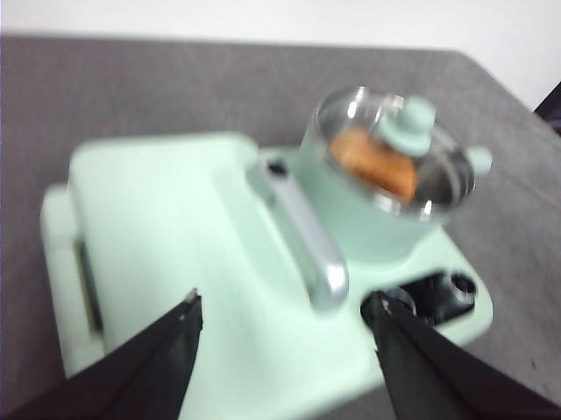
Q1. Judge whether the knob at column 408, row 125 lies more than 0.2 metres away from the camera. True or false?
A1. True

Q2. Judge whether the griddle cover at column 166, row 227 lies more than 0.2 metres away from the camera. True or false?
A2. True

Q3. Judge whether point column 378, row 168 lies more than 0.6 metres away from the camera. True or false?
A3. False

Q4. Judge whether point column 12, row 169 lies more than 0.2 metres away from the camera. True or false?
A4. True

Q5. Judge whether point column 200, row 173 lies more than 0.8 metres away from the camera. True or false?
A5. False

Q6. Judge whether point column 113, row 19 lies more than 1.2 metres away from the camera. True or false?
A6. False

